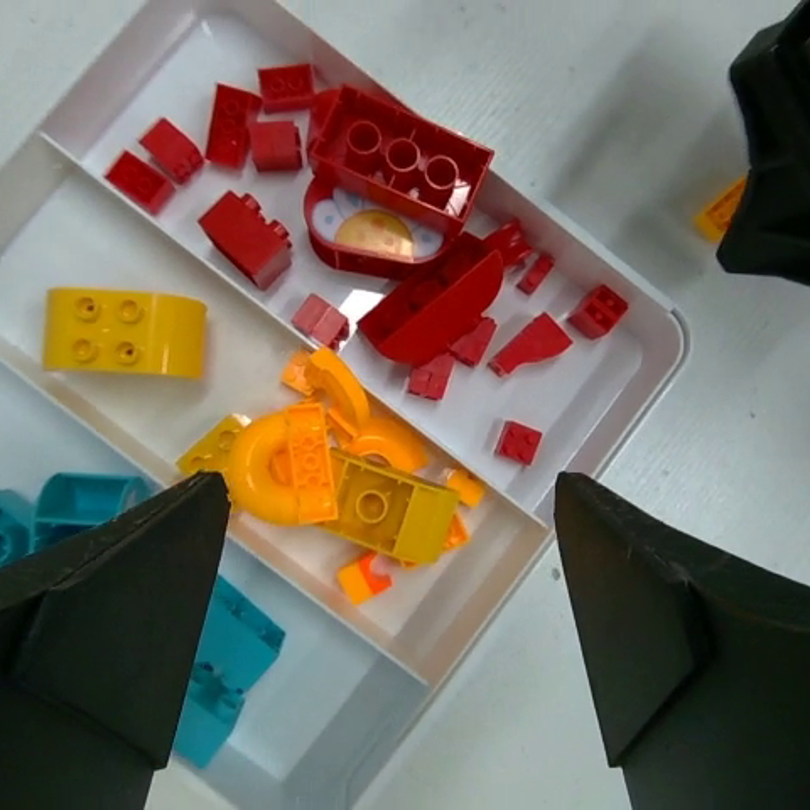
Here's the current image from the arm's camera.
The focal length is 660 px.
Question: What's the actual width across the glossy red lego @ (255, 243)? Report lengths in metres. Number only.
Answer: 0.021

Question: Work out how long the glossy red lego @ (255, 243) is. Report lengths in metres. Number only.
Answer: 0.038

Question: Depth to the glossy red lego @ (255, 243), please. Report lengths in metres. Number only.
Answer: 0.264

